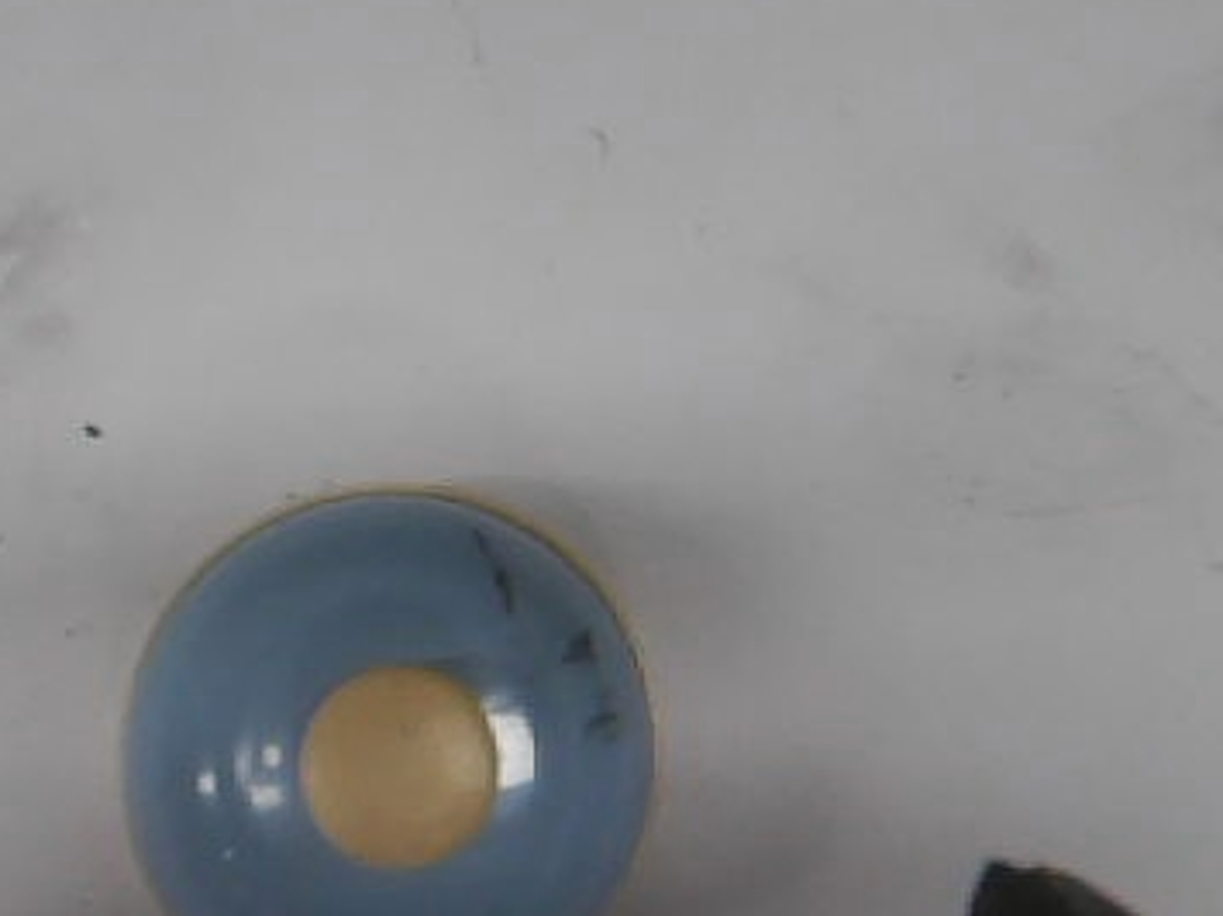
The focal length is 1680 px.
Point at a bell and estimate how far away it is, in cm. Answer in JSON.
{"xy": [391, 755], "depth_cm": 16.6}
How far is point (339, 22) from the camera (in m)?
0.213
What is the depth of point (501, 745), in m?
0.169
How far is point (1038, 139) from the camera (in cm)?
21.8
